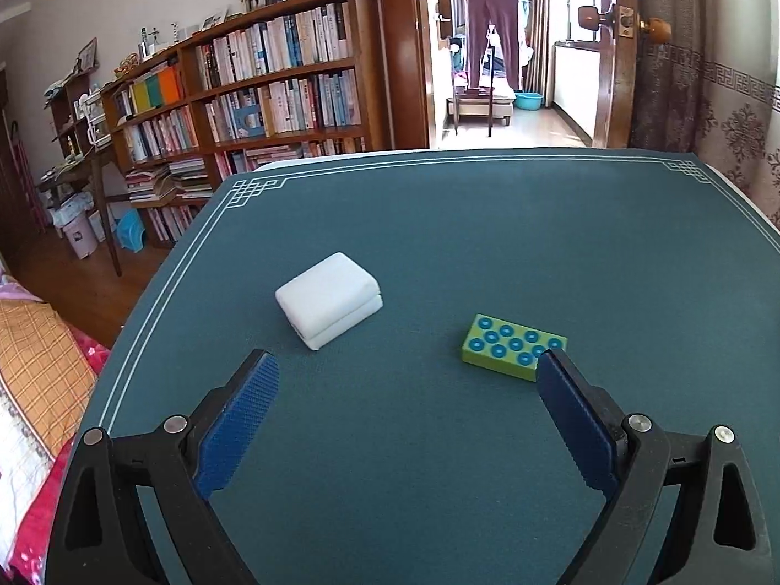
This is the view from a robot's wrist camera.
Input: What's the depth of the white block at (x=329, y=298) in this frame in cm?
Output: 21.4 cm
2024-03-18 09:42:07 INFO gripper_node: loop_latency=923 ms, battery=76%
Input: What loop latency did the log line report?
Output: The log line reported a loop latency of 923 ms.
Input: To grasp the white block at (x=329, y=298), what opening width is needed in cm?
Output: 6.3 cm
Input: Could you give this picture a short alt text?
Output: A two-fingered gripper faces a folded white item and a green block with blue circles on a dark teal tabletop.
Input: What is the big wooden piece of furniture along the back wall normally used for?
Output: Storing and displaying books
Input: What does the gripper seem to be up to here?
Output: It seems to be getting ready to pick up or move one of the two items on the table, though its jaws are still open and empty.
